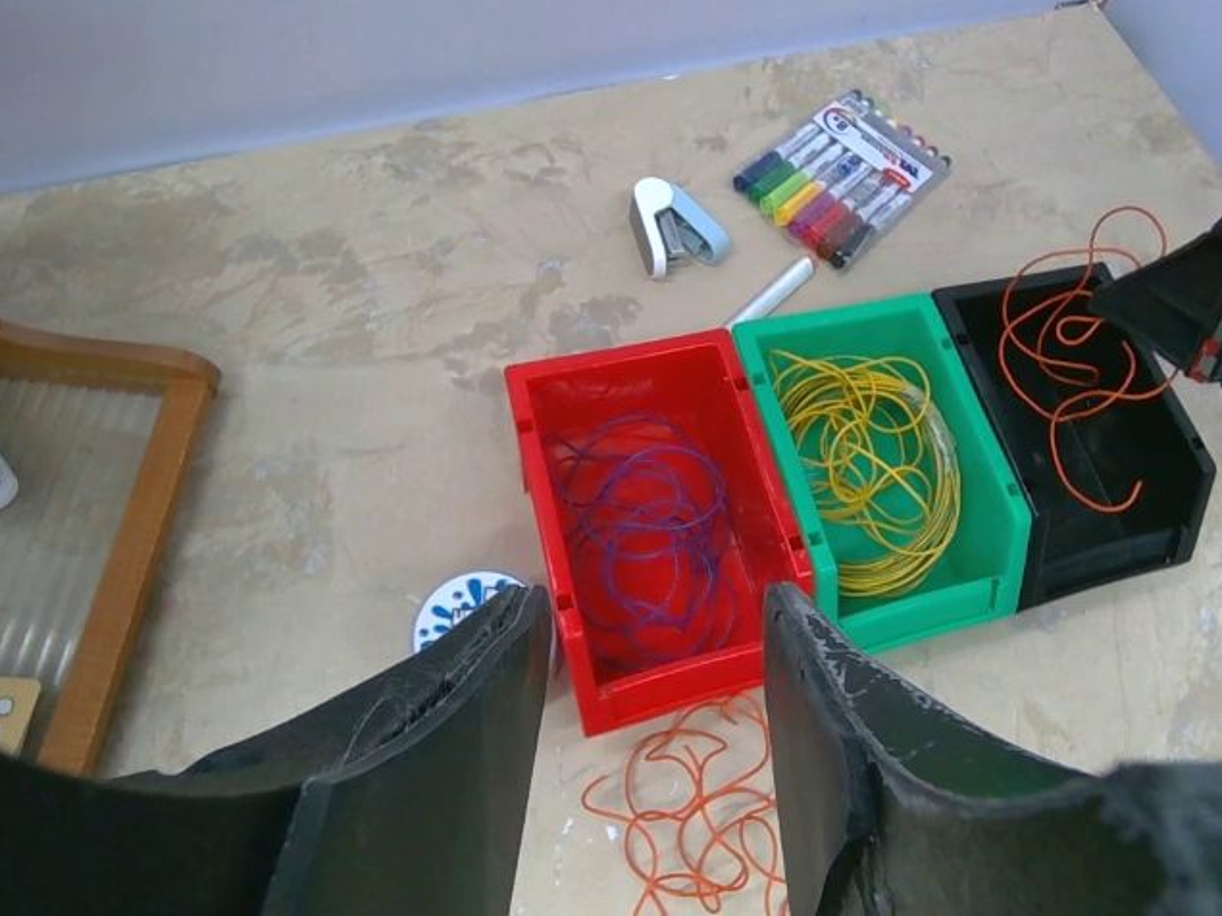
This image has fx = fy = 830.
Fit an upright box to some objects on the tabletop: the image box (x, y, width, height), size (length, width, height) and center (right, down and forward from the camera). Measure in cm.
1. blue white stapler: [631, 177, 100, 102]; [6.4, 5.6, 2.7]; [4.1, -14.8, 53.9] cm

